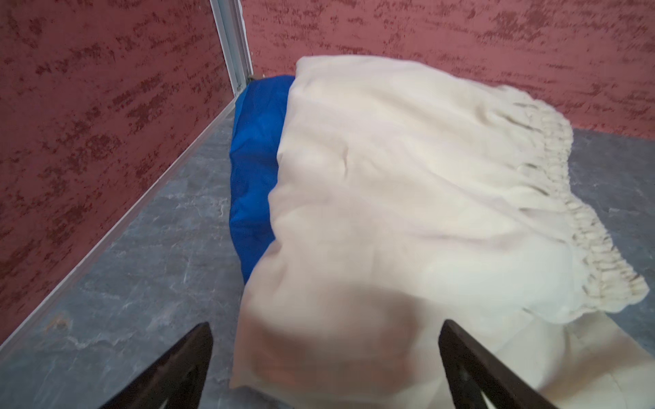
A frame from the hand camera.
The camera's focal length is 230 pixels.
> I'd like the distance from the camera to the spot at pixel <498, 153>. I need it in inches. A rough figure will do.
Around 7 inches
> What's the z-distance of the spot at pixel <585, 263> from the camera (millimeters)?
Around 148 millimeters
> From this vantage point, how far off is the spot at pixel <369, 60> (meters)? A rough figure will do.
Around 0.22 meters
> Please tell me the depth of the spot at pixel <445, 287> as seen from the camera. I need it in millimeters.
Around 114 millimeters
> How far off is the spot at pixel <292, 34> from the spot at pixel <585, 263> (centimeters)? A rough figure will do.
Around 45 centimeters
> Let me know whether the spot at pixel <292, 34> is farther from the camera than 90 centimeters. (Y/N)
N
